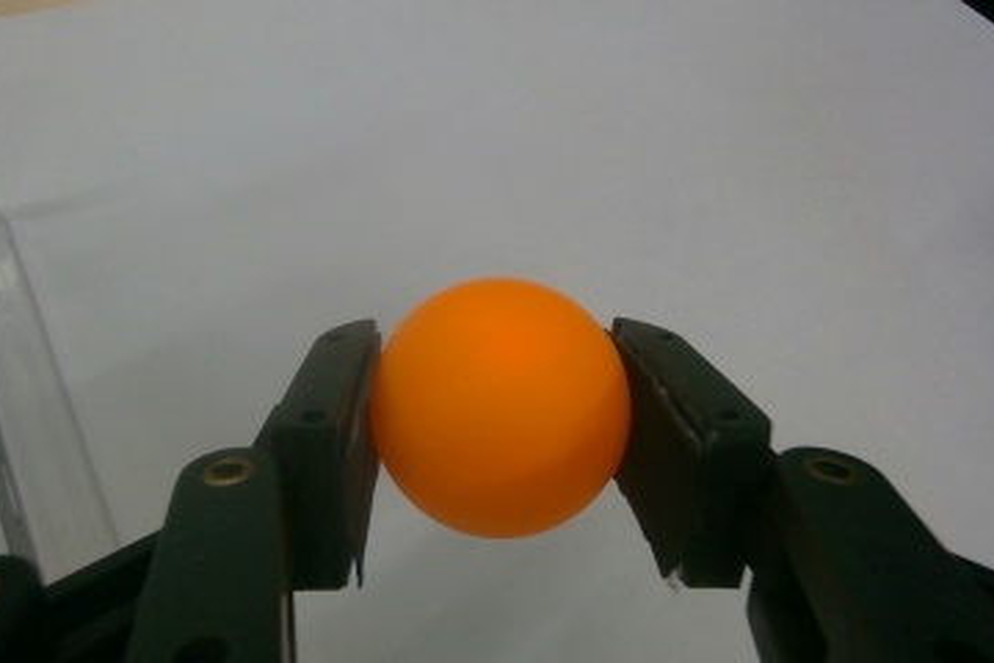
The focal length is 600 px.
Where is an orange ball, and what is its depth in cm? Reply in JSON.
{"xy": [503, 393], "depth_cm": 6.7}
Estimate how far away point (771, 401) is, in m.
0.230
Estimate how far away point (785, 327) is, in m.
0.249
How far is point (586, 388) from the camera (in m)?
0.071
